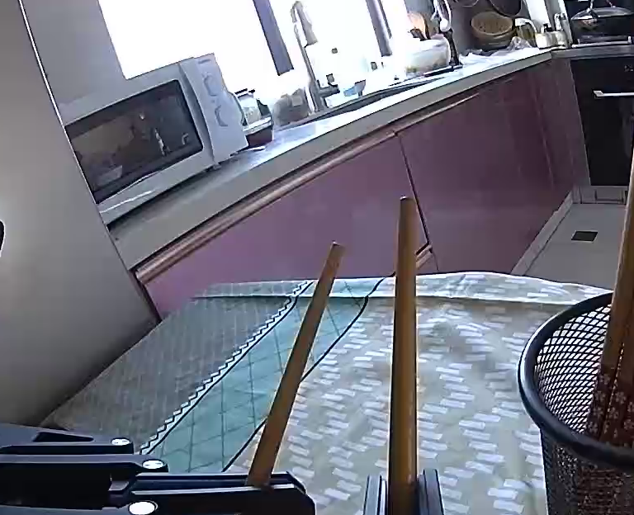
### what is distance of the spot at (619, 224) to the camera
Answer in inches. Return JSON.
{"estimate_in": 77.6}

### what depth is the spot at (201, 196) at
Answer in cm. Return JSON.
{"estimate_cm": 81.4}

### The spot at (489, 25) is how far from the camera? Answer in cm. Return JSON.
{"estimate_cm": 249.2}

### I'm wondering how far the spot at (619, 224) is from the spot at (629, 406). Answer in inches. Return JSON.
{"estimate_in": 86.5}

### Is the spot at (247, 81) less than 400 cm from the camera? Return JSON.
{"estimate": true}

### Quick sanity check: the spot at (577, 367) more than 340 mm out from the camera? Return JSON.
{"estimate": false}

